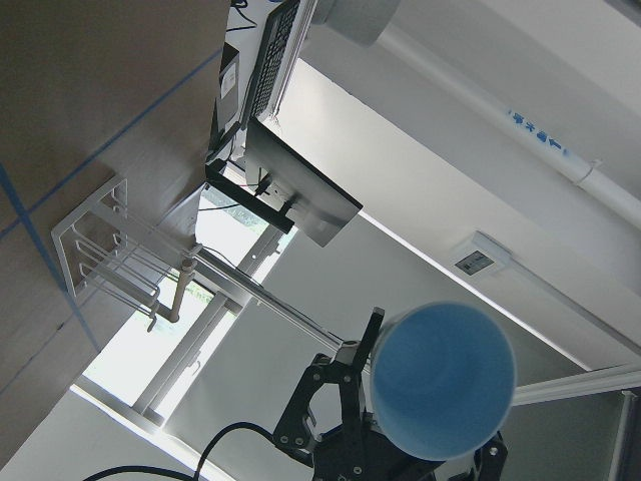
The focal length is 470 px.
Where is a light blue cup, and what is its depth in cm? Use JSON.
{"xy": [444, 378], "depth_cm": 29.2}
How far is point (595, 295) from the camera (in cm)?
252.0
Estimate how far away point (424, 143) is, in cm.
233.4
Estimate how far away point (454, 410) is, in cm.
27.7
